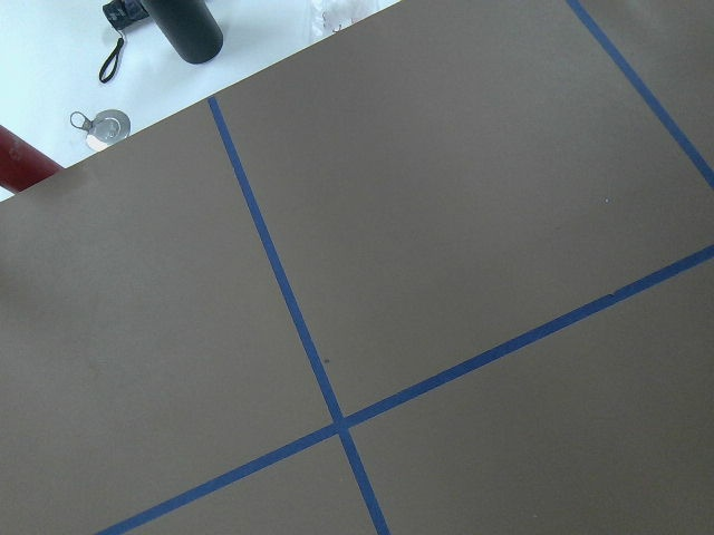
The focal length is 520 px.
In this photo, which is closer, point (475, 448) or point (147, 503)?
point (475, 448)

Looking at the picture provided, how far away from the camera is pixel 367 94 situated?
0.569m

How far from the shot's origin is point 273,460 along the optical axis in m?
0.476

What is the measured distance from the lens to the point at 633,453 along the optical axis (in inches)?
16.69

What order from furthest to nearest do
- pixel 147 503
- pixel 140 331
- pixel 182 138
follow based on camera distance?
pixel 182 138 > pixel 140 331 > pixel 147 503

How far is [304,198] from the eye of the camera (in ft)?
1.794

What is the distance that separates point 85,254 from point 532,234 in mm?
477

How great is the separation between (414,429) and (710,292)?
0.284m

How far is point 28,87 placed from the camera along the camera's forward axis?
0.807 m

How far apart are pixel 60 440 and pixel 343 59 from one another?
0.504 meters

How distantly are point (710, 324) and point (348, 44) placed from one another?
46.2 cm

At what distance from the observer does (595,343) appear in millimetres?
453

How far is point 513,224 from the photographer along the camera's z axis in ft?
1.631

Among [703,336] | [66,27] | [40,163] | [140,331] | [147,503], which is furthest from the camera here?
[66,27]

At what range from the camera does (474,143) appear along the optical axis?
529 millimetres

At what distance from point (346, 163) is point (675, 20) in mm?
367

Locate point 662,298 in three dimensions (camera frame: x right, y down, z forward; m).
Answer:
(0.268, 0.025, 0.454)

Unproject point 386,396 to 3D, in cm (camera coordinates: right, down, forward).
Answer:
(2.7, 11.6, 47.3)

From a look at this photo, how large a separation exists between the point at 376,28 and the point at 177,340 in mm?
409

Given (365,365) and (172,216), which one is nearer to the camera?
(365,365)

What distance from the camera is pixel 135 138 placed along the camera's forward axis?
610mm

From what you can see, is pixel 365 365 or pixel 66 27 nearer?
pixel 365 365

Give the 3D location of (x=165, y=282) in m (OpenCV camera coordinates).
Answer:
(-0.203, 0.014, 0.548)
